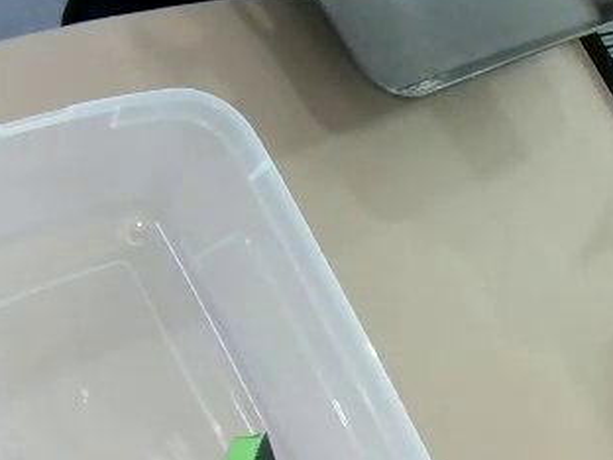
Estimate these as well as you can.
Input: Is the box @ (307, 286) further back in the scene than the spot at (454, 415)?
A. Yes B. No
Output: B.
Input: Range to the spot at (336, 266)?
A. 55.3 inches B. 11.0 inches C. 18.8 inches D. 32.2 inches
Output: C.
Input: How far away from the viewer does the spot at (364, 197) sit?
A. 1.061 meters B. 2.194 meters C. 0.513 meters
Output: C.
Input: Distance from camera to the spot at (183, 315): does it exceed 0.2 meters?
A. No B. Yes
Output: B.
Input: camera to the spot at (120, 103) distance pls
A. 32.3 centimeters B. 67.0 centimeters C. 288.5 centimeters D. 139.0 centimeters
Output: A.
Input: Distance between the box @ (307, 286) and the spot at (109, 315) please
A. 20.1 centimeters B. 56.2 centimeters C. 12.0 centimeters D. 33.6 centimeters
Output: C.
